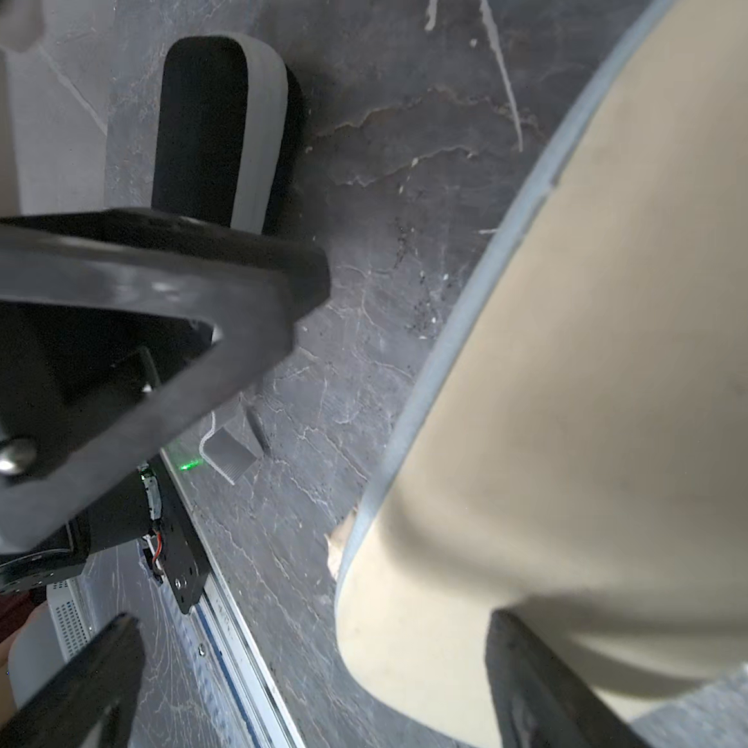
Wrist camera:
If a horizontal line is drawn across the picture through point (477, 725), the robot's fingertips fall above it.
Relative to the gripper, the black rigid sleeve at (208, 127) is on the left.
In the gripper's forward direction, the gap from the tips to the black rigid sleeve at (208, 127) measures 15.3cm.
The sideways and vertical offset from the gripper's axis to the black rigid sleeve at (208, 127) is 5.1cm left and 9.8cm up.
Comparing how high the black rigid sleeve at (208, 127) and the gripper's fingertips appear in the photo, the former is higher.
